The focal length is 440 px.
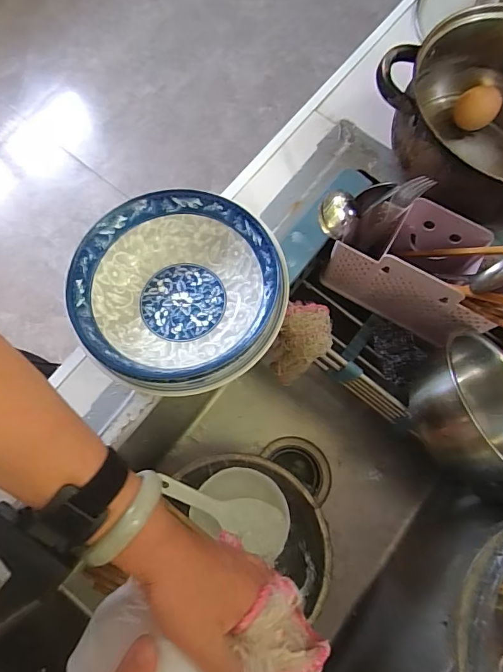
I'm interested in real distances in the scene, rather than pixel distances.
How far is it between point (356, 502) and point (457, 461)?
246 mm

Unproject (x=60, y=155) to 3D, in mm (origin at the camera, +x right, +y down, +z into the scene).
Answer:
(-632, -597, 1445)

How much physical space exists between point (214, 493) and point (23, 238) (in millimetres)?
1155

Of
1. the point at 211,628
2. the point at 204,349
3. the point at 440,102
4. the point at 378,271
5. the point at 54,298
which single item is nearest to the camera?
the point at 211,628

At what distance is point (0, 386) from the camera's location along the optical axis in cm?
25.7

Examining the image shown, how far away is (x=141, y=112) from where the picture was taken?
1.489 m

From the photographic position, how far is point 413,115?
43.0cm

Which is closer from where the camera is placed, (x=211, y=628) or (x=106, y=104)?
(x=211, y=628)

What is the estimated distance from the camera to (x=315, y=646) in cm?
32.9

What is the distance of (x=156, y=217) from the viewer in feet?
1.379

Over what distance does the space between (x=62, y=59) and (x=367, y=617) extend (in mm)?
1865

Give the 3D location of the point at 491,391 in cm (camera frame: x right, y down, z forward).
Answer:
(24.4, 5.6, 44.4)

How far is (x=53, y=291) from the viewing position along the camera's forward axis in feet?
4.347

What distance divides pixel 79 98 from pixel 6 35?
0.480m

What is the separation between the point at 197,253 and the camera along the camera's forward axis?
439 millimetres

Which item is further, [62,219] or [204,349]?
[62,219]

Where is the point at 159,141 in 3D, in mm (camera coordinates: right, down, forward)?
(-308, -653, 1468)

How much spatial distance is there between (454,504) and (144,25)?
1.848 m

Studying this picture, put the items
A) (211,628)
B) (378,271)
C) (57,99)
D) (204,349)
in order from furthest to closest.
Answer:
1. (57,99)
2. (378,271)
3. (204,349)
4. (211,628)

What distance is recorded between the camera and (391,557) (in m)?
0.592

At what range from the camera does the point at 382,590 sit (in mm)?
560

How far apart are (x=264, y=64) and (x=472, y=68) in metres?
1.172
